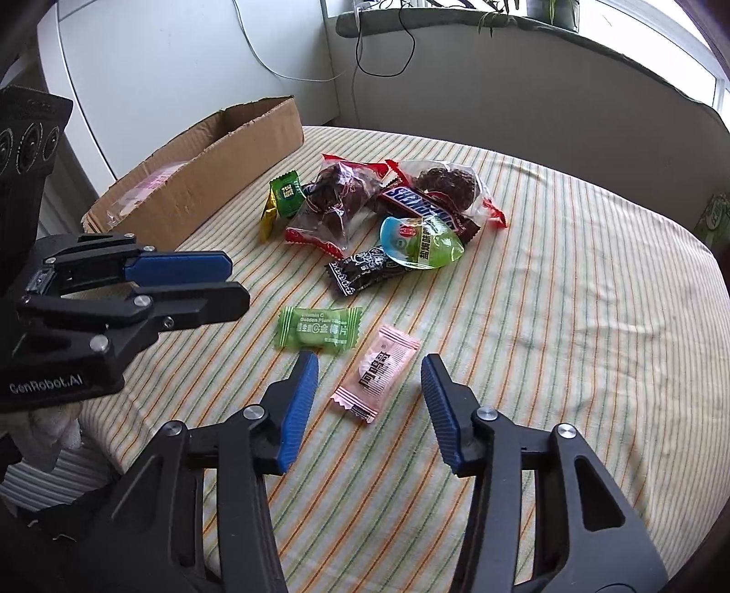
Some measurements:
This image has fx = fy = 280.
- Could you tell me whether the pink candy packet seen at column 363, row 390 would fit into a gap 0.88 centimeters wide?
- No
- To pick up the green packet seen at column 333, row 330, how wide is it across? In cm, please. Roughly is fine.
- 2 centimeters
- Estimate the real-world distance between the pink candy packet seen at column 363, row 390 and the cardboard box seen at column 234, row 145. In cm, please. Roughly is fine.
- 23 centimeters
